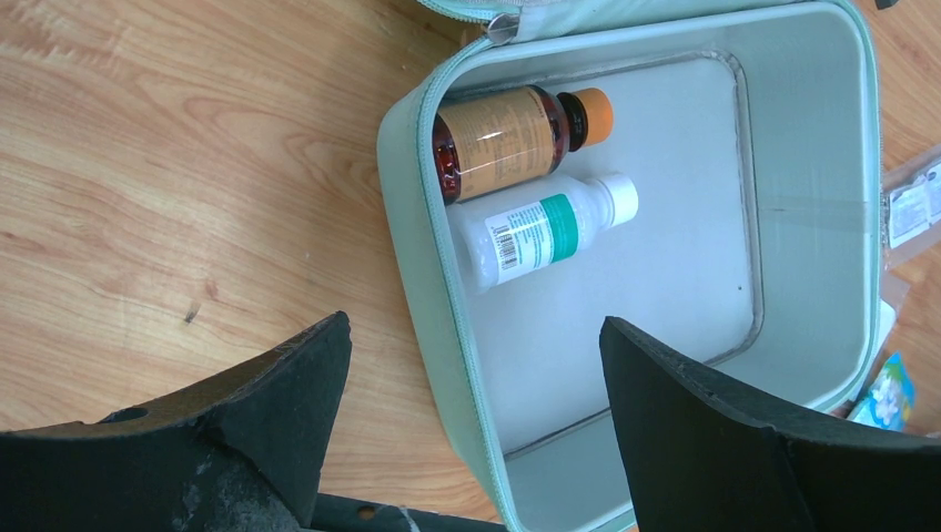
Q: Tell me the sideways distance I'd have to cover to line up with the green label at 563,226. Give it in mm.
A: 41 mm to the right
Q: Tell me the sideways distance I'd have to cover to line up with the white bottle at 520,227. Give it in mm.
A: 20 mm to the right
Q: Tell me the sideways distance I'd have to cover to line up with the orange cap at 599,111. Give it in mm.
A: 61 mm to the right
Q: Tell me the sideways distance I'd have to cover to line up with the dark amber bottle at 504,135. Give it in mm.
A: 12 mm to the right
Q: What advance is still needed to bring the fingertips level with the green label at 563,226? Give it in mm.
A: roughly 79 mm
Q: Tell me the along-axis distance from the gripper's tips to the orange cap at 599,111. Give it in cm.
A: roughly 13.1 cm
